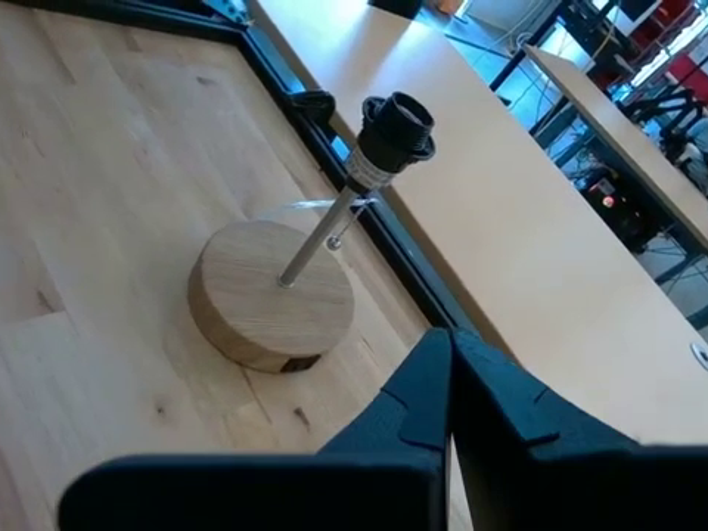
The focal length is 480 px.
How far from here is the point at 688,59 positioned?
10.932 ft

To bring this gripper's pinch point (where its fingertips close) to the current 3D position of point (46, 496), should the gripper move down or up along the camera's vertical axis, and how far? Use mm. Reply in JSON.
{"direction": "down", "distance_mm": 109}

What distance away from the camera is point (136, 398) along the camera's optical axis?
0.335m

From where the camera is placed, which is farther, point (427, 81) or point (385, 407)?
point (427, 81)

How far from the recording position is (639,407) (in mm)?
706

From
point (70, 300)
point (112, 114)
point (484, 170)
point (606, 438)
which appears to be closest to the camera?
point (606, 438)

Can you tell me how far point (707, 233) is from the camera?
1.944 m

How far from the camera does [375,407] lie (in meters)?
0.069

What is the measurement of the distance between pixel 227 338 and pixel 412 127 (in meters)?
0.208

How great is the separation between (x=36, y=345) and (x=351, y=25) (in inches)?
36.42

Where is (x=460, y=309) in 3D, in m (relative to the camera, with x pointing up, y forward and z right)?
(-0.061, 0.662, 0.152)

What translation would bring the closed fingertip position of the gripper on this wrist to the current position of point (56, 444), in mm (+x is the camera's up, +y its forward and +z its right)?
(-86, 191, -195)

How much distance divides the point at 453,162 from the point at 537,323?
0.349m

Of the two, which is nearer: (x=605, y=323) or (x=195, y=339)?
(x=195, y=339)

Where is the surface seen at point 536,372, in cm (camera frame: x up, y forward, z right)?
(-14.4, 62.0, 24.6)

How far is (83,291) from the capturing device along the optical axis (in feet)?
1.188

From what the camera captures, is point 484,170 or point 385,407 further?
point 484,170

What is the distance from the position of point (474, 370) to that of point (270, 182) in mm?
487

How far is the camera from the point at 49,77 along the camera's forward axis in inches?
18.51

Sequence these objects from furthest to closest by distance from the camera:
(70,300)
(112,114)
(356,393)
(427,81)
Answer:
1. (427,81)
2. (112,114)
3. (356,393)
4. (70,300)

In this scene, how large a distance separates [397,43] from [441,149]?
385 millimetres

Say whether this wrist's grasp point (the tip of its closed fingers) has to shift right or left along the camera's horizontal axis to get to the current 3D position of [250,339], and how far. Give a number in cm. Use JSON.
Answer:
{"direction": "left", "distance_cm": 9.9}

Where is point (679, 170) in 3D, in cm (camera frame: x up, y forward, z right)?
(54.1, 251.9, 184.4)

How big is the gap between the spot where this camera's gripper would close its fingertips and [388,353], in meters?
0.377

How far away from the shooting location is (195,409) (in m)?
0.350

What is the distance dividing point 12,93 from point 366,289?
35.7cm

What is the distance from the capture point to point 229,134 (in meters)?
0.556
